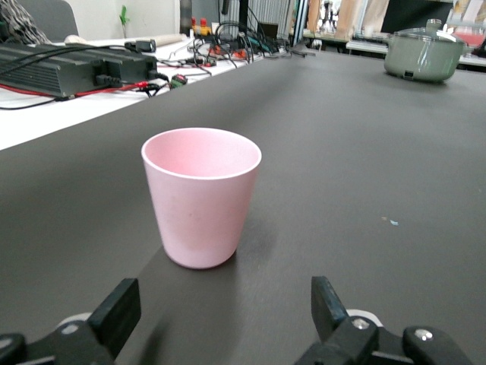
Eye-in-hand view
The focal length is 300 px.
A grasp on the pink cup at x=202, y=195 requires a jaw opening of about 6.5cm.
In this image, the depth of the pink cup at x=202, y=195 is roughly 16.5cm.
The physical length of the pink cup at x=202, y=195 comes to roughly 10.0cm.
